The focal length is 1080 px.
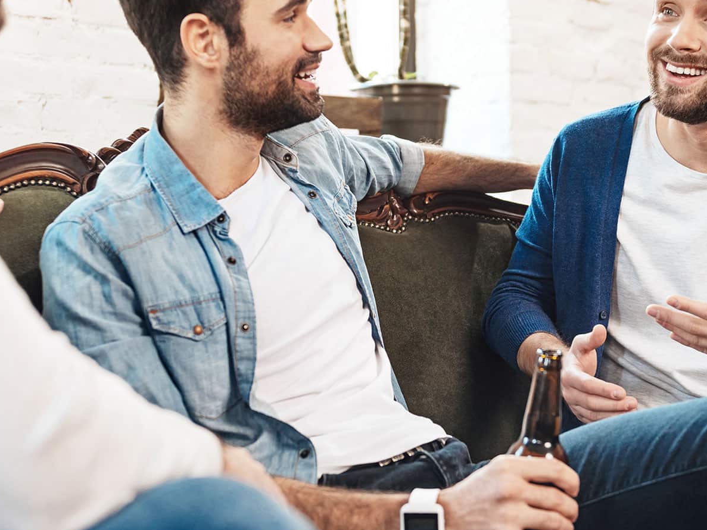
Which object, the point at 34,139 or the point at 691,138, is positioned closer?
the point at 691,138

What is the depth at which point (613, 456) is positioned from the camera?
53.5 inches

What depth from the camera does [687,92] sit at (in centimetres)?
183

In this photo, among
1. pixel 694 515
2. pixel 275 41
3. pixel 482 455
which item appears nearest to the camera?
pixel 694 515

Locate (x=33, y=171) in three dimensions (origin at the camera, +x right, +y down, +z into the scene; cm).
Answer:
(-48, -14, 162)

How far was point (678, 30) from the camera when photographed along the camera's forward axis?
74.4 inches

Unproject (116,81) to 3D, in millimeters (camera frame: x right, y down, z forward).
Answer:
(-548, -424, 2499)

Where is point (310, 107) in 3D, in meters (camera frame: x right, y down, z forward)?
(-0.07, -0.24, 1.65)

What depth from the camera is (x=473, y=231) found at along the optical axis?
6.68 ft

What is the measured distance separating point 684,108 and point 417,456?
0.78 meters

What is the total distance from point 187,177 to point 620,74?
8.17 ft

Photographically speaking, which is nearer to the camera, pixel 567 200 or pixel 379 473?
pixel 379 473

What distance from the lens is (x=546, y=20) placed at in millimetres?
3449

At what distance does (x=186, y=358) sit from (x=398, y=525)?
37 cm

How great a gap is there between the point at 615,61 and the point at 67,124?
198cm

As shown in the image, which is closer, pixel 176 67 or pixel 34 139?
pixel 176 67

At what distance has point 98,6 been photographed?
8.07 feet

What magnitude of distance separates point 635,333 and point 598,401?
1.02 ft

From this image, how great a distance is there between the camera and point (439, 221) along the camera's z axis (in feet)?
6.56

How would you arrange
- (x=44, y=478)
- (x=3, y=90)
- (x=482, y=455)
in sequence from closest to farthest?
1. (x=44, y=478)
2. (x=482, y=455)
3. (x=3, y=90)

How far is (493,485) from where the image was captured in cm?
120

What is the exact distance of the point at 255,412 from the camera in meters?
1.47

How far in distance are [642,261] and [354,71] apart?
1.44m
